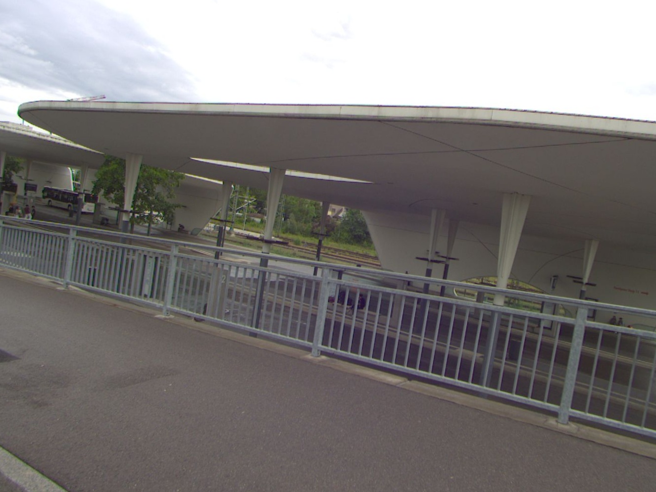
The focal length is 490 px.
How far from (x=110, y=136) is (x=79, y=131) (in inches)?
79.6

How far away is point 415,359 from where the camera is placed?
21.4 m

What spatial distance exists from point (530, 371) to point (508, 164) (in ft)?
45.0

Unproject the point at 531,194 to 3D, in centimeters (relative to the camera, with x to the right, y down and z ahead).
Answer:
(575, -139, 1350)

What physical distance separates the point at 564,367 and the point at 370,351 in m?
10.5

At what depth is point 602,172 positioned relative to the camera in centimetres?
1009

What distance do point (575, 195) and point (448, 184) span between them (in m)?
3.55

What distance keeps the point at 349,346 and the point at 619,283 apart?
28189 millimetres

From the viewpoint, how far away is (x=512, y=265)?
45.5 feet

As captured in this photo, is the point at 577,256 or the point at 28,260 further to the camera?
the point at 577,256

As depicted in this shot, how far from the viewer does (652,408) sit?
18482 mm

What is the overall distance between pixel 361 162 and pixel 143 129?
842 cm

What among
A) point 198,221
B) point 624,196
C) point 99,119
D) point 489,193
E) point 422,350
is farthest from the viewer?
point 198,221

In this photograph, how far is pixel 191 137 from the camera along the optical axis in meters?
16.7

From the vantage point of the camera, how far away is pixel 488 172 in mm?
11627

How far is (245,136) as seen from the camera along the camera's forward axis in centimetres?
1477

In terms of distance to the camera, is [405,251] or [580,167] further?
[405,251]

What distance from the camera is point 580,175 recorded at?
1051 centimetres

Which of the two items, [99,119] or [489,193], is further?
[99,119]

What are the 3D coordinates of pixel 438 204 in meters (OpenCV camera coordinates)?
(5.52, -2.00, 24.09)

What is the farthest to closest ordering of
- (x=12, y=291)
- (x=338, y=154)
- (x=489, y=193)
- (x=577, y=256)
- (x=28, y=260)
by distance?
(x=577, y=256) → (x=489, y=193) → (x=338, y=154) → (x=28, y=260) → (x=12, y=291)

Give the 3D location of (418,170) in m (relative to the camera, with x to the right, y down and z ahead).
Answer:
(2.44, -1.95, 13.07)

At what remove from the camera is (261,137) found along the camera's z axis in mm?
14417
